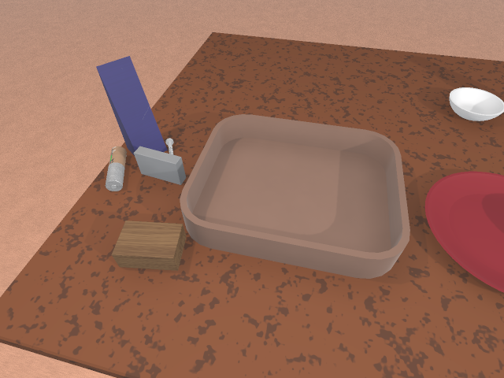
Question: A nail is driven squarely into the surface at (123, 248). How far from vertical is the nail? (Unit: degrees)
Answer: Approx. 0 degrees

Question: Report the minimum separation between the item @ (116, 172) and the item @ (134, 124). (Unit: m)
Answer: Approx. 0.007 m

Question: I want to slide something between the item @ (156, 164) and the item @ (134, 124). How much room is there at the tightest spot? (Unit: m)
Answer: Approx. 0.014 m

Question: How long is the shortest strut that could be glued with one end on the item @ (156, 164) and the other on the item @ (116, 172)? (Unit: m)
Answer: Approx. 0.021 m

